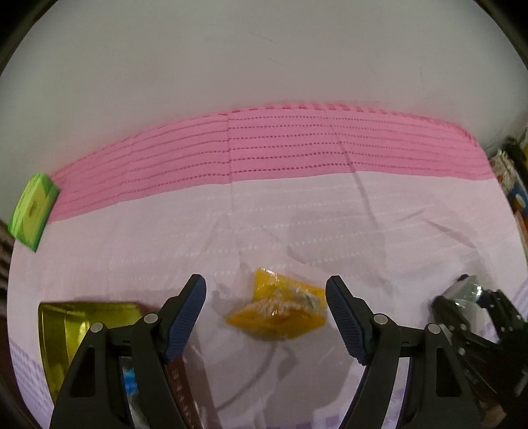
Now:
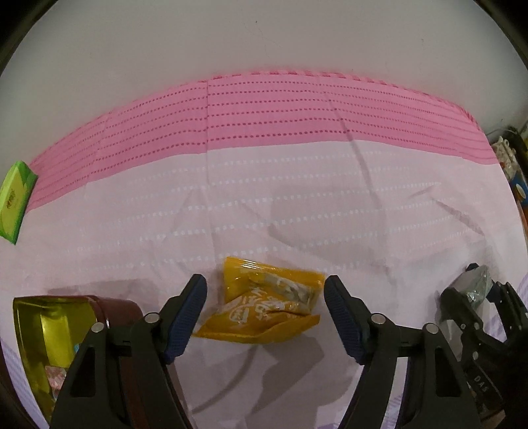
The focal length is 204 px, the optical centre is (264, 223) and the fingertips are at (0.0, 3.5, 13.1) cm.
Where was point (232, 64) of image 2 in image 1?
[249, 98]
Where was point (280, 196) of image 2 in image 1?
[294, 221]
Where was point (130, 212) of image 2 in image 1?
[164, 232]
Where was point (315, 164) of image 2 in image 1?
[323, 194]
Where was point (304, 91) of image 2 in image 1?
[313, 125]
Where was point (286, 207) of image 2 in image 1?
[299, 231]
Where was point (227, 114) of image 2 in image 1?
[246, 147]
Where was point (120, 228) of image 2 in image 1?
[155, 245]
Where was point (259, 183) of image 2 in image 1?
[277, 210]
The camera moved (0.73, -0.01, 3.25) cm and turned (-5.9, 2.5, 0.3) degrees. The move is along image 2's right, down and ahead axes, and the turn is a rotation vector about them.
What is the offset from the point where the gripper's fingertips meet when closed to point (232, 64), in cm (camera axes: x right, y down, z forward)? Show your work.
In image 1: (249, 98)
Lens distortion: too large to triangulate
Estimated depth ≈ 20.4 cm
Right of the camera ≈ -4.3 cm
Down from the camera ≈ -21.0 cm
From the fingertips = (right, down, depth) − fingertips = (-4.3, -21.0, 20.4) − (0.0, 3.5, 13.1) = (-4.3, -24.5, 7.3) cm
Between the fingers? no
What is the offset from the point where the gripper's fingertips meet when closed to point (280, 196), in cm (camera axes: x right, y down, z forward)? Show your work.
In image 1: (294, 221)
Lens distortion: small
Corrected for the turn = (294, 221) rotated by (5.9, -2.5, -0.3) degrees = (285, 200)
Shift in x = 285 − 280 = 5 px, too small to triangulate
Estimated depth ≈ 14.8 cm
Right of the camera = (x − centre x) × depth / focal length = (280 − 264) × 14.8 / 204 = 1.2 cm
Down from the camera = (y − centre y) × depth / focal length = (196 − 223) × 14.8 / 204 = -2.0 cm
From the fingertips = (right, down, depth) − fingertips = (1.2, -2.0, 14.8) − (0.0, 3.5, 13.1) = (1.2, -5.5, 1.7) cm
Between the fingers? no
